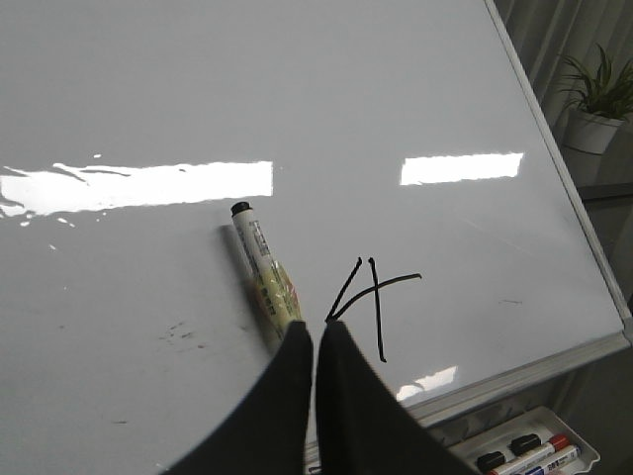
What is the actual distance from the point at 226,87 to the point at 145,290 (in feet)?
0.57

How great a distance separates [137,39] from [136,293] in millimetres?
188

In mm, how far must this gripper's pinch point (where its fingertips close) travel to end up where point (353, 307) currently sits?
268

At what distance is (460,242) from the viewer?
0.47 meters

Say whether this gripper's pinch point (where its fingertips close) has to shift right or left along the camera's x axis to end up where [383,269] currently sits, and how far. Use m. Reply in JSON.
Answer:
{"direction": "right", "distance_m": 0.056}

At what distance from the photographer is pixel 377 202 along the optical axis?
0.43m

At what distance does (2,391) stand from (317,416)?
0.732 ft

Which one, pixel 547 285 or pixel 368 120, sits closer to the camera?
pixel 368 120

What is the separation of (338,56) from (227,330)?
0.28 meters

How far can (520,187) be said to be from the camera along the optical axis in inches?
21.78

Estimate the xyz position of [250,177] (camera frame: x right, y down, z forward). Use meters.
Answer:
(-0.051, -0.031, 0.371)

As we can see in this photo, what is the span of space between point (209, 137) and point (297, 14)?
171mm

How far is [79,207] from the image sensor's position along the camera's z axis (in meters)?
0.30

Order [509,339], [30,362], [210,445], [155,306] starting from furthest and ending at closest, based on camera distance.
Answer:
[509,339], [155,306], [30,362], [210,445]

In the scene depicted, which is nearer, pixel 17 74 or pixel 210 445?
pixel 210 445

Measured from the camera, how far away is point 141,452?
27.4 centimetres

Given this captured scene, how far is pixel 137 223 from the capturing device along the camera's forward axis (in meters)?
0.32

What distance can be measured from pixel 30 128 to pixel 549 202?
52.3 centimetres

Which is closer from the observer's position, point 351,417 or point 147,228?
point 351,417

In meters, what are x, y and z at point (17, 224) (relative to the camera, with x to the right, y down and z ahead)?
(-0.171, 0.004, 0.281)

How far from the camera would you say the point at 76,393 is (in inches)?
10.56

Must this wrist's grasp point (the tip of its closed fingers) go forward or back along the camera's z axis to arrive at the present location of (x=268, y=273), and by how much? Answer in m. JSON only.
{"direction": "forward", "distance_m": 0.211}

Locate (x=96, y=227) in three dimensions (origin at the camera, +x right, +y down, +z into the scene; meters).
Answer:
(-0.136, 0.006, 0.303)

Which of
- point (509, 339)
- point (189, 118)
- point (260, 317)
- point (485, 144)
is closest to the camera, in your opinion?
point (260, 317)

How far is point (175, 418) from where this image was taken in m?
0.29

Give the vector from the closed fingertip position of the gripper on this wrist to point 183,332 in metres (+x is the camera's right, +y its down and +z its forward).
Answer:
(-0.084, 0.039, 0.191)

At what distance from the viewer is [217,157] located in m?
0.36
